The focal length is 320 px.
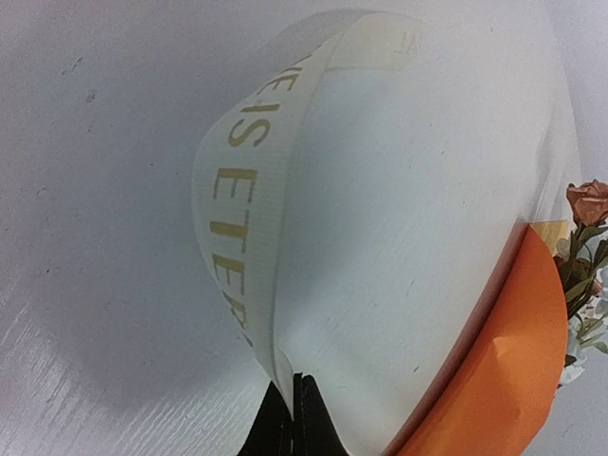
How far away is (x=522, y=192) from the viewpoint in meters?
0.21

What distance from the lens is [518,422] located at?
0.19m

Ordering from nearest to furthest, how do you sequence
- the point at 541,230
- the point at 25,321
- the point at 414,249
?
the point at 25,321, the point at 414,249, the point at 541,230

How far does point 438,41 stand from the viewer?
0.13 m

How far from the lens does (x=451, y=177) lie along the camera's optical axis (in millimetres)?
152

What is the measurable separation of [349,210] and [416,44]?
0.09 m

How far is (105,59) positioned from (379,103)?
0.323ft

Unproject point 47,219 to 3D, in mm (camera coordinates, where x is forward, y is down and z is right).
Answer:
(70, -1, -67)

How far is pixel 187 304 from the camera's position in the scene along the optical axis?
0.10 metres

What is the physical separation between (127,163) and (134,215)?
1.4 cm

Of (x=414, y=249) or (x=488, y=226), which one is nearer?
(x=414, y=249)

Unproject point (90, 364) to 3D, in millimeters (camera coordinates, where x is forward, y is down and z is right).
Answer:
(80, 44, -64)

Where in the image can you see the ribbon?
[242, 190]

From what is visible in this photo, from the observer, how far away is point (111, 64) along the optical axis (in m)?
0.07

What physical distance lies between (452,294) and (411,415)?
8.9 cm

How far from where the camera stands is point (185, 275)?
0.09 meters

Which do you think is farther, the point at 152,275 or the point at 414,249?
the point at 414,249

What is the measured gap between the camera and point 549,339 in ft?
0.56
